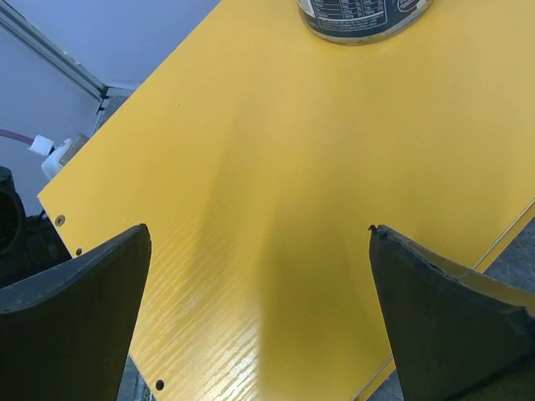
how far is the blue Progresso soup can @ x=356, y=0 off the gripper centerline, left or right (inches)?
1.9 in to the right.
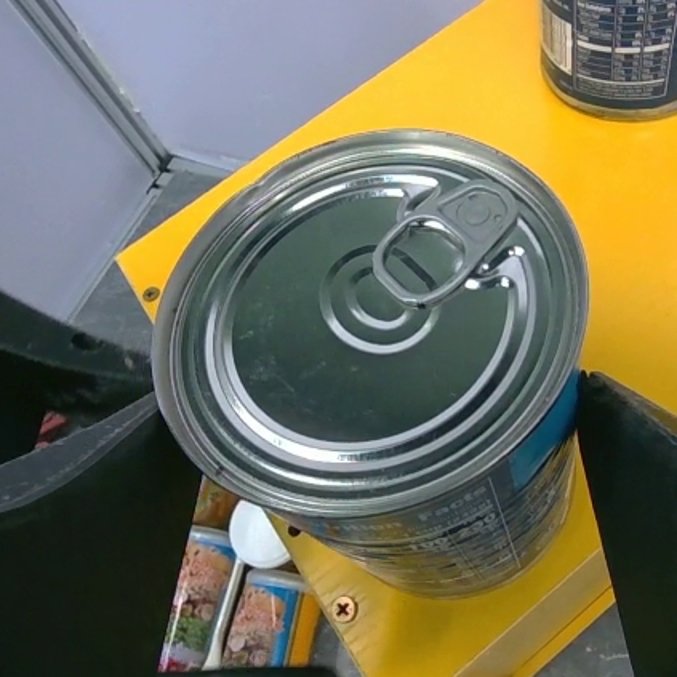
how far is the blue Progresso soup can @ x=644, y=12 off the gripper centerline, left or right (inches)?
3.6 in to the right.
